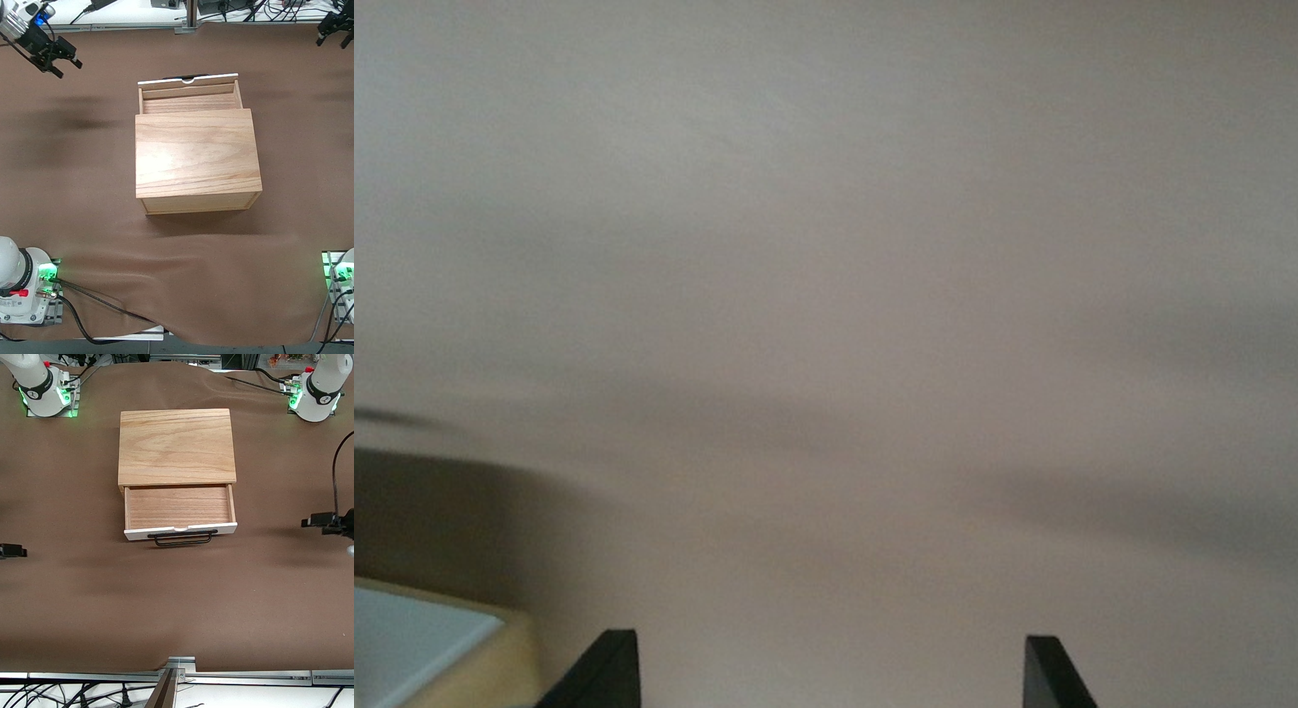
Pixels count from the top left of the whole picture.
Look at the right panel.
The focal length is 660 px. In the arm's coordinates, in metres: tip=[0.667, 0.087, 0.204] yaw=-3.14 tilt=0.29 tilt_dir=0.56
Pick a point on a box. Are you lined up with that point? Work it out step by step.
Box: pixel (403, 654)
Spot straight below the gripper: (950, 419)
Offset right in the image ~ -0.348 m
Offset up in the image ~ -0.165 m
Image right, in the arm's axes = (cos(yaw), sin(yaw)) = (cos(-3.14), sin(-3.14)) = (-1.000, -0.002)
Image up, in the arm's axes = (-sin(yaw), cos(yaw)) = (0.002, -1.000)
Move = offset right * image right + offset up * image up = -0.348 * (-1.000, -0.002) + (-0.165) * (0.002, -1.000) = (0.348, 0.166) m
New position = tip + move = (0.667, 0.087) + (0.348, 0.166) = (1.015, 0.253) m
Distance to move = sqrt(0.348**2 + 0.166**2) = 0.386 m
Lined up (within 0.02 m)? 0.386 >= 0.02, so no
